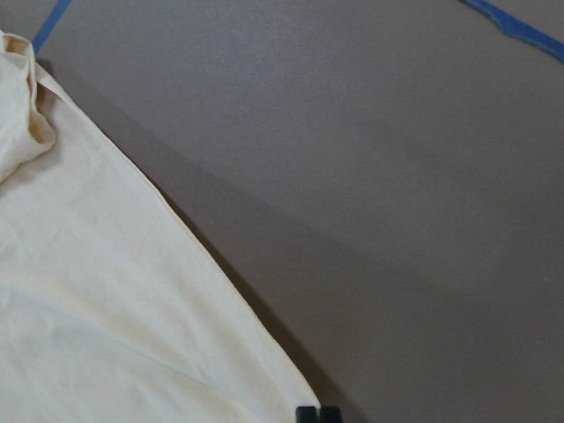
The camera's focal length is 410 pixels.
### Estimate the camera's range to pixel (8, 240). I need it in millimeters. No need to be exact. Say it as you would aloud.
two hundred seventy-nine millimetres

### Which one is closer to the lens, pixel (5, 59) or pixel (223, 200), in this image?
pixel (223, 200)

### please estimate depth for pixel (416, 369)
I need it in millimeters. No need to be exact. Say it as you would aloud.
one hundred ninety-nine millimetres

